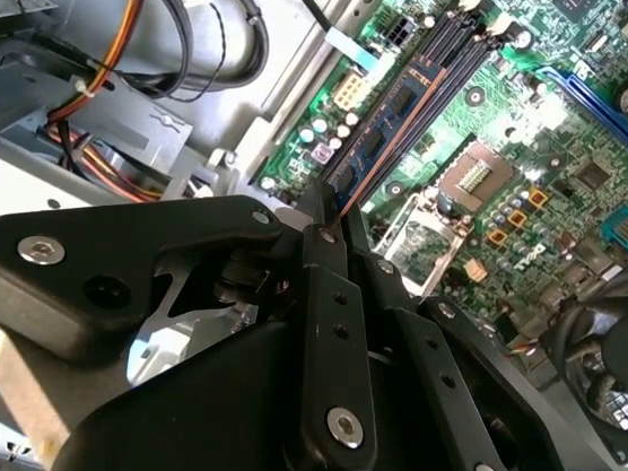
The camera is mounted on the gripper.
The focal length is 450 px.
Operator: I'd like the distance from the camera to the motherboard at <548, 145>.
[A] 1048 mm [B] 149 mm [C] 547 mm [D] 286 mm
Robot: [D] 286 mm
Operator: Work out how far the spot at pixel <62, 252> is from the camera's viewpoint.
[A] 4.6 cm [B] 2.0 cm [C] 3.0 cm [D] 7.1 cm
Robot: [D] 7.1 cm
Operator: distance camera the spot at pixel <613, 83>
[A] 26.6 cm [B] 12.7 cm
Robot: [A] 26.6 cm
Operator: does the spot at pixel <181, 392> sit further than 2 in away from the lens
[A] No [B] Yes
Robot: [B] Yes
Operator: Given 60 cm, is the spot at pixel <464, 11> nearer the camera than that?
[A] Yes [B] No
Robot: [A] Yes
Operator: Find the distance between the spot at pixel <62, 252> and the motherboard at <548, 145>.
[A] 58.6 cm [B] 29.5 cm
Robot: [B] 29.5 cm
